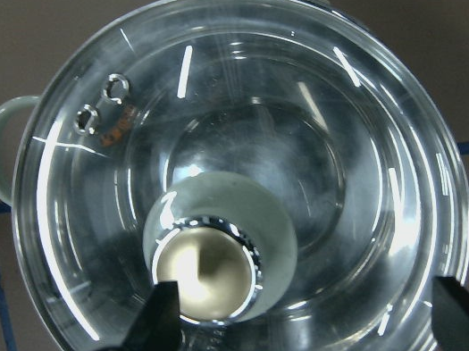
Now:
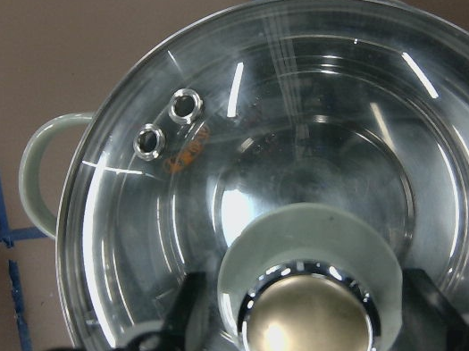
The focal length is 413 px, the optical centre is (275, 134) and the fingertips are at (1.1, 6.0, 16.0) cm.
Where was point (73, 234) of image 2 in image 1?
[28, 201]
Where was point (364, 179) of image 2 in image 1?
[299, 154]
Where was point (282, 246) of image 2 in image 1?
[194, 204]
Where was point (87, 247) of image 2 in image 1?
[41, 212]
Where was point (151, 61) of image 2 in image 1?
[88, 50]
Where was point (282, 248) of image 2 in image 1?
[194, 205]
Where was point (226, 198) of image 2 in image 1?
[177, 169]
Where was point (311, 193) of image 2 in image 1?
[251, 166]
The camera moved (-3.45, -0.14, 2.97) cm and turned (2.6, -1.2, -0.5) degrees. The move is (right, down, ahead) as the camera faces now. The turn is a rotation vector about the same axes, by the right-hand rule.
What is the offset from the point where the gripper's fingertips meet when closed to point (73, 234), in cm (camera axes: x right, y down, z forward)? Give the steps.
Same point in image 1: (28, 201)
Lens distortion: small
With the camera's turn undone = (28, 201) rotated by (-2.6, 1.2, 0.5) degrees = (37, 217)
Shift in x = 37 - 73 = -36 px
Pixels from centre = 37 - 275 = -238 px
Depth = (focal length * move right - pixels from centre * move ahead) / shift = (413 * (-3.45) - (-238) * 2.97) / (-36) = (-1424.85 - (-706.86)) / (-36) = -717.99 / (-36) = 19.9 cm
Right of the camera = (x - centre x) * depth / focal length = (73 - 275) * 19.9 / 413 = -9.7 cm
Down from the camera = (y - centre y) * depth / focal length = (234 - 134) * 19.9 / 413 = 4.8 cm
From the fingertips = (right, down, depth) - fingertips = (-9.7, 4.8, 19.9) - (1.1, 6.0, 16.0) = (-10.8, -1.2, 3.9) cm
If I closed now, would that point be between the fingertips? no
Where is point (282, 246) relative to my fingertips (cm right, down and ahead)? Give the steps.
Same point in image 1: (194, 204)
Lens distortion: small
With the camera's turn undone = (194, 204) rotated by (-2.6, 1.2, 0.5) degrees = (202, 222)
Shift in x = 202 - 282 = -80 px
Pixels from centre = 202 - 275 = -73 px
Depth = (focal length * move right - pixels from centre * move ahead) / shift = (413 * (-3.45) - (-73) * 2.97) / (-80) = (-1424.85 - (-216.81)) / (-80) = -1208.04 / (-80) = 15.1 cm
Right of the camera = (x - centre x) * depth / focal length = (282 - 275) * 15.1 / 413 = 0.3 cm
Down from the camera = (y - centre y) * depth / focal length = (246 - 134) * 15.1 / 413 = 4.1 cm
From the fingertips = (right, down, depth) - fingertips = (0.3, 4.1, 15.1) - (1.1, 6.0, 16.0) = (-0.8, -1.9, -0.9) cm
If I closed now, would that point be between the fingertips? no
